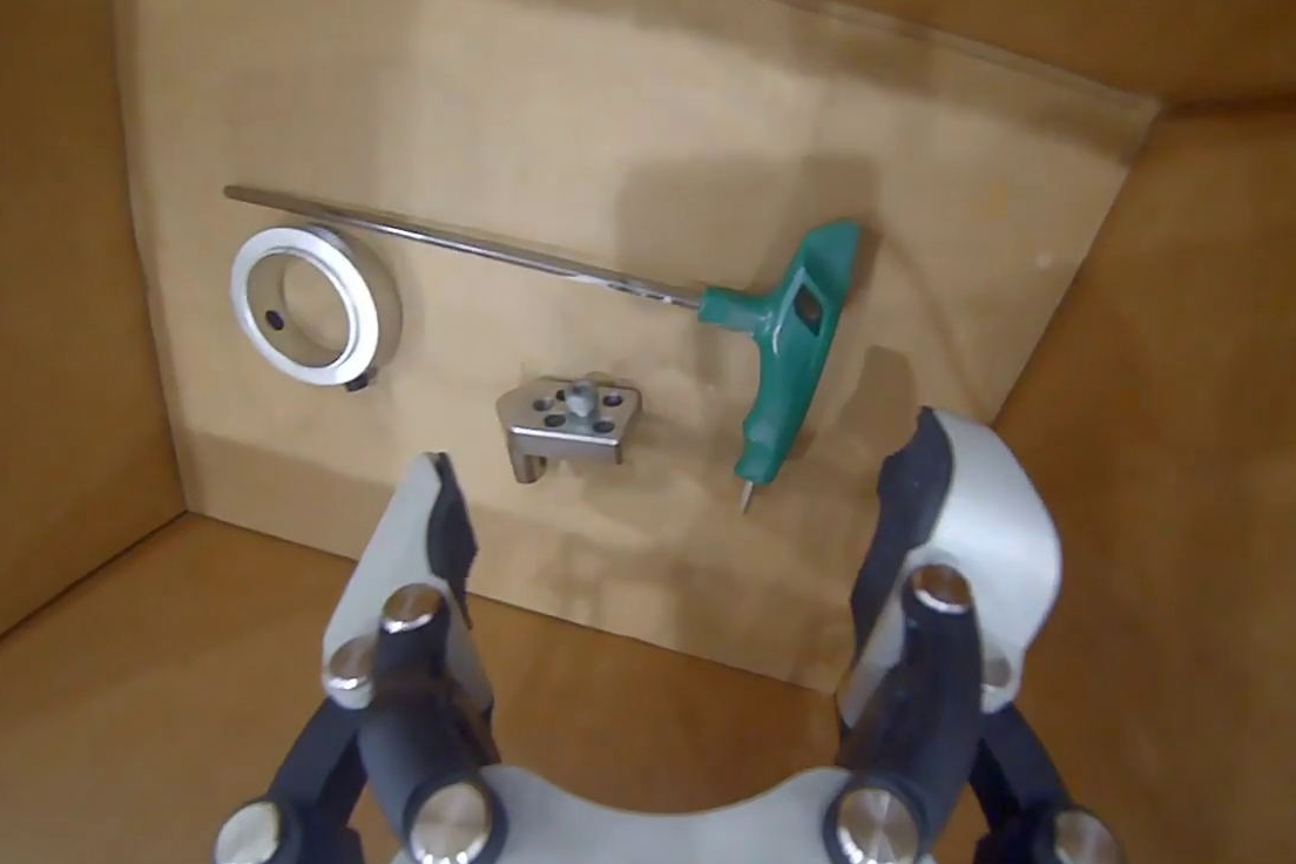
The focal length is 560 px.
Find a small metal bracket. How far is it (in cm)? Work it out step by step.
Location: (569, 430)
Edges: (506, 436), (640, 407)
Span in pixels = sqrt((640 - 506)^2 + (436 - 407)^2) = 137 px
Physical span ≈ 4.1 cm
Distance from the camera = focal length * physical span / span in pixels = 560 * 4.1 / 137 = 16.8 cm
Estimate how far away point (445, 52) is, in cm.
14.5
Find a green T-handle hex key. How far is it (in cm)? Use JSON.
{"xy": [794, 344], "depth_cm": 14.9}
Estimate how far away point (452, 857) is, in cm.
5.2
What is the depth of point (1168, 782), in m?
0.085
